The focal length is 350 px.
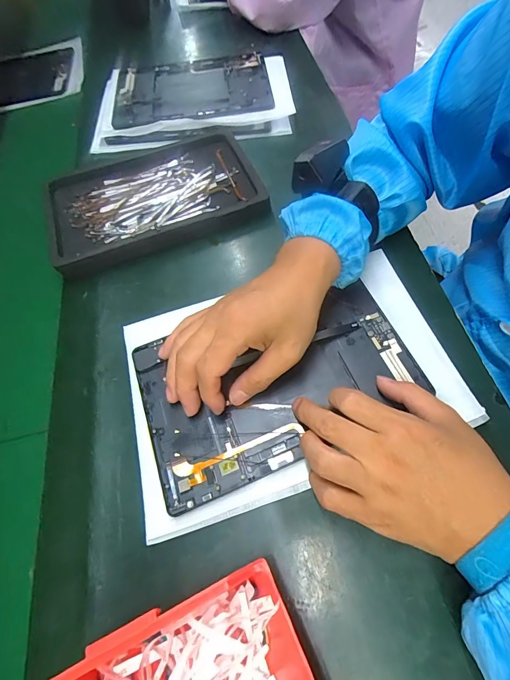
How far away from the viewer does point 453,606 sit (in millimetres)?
221

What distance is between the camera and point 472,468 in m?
0.210

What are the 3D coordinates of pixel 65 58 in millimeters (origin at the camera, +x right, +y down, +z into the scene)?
(-337, -508, 651)

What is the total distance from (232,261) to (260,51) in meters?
0.437

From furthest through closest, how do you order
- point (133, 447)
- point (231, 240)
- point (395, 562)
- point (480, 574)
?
point (231, 240)
point (133, 447)
point (395, 562)
point (480, 574)

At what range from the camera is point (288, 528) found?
0.861ft

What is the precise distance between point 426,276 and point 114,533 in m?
0.362

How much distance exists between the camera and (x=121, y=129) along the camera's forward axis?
505 millimetres

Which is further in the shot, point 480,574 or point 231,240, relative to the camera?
point 231,240

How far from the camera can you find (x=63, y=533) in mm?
283

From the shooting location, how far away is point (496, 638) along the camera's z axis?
0.182m

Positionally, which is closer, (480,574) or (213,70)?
(480,574)

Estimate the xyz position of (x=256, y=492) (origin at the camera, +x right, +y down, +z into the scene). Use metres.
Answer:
(0.003, 0.118, 0.273)

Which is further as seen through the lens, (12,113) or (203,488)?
(12,113)

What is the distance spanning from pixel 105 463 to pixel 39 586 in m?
0.087

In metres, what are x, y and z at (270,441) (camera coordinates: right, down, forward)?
(0.015, 0.084, 0.289)

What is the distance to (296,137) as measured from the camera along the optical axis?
48.9 cm

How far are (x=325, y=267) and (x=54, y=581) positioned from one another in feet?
1.026

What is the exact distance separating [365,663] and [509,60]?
423 millimetres

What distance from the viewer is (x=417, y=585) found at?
23.2 centimetres

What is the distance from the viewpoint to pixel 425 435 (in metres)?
0.222

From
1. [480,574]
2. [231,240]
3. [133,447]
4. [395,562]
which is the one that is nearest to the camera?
[480,574]

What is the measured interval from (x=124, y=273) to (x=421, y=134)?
329 millimetres
